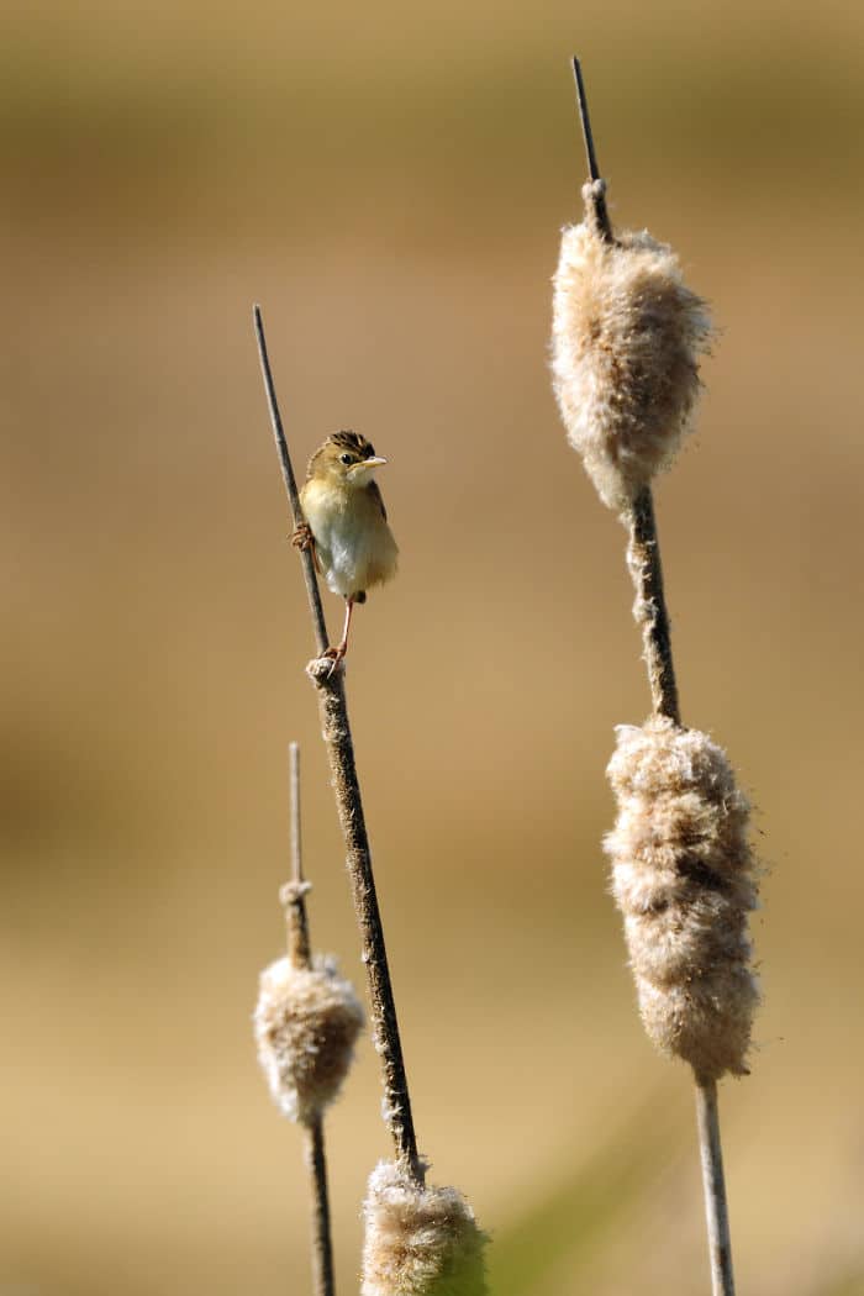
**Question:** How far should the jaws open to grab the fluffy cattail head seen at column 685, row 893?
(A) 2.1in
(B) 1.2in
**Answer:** A

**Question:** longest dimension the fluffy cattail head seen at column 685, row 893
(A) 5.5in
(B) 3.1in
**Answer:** A

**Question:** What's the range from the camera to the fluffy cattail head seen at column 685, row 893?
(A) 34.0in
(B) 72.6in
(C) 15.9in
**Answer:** A

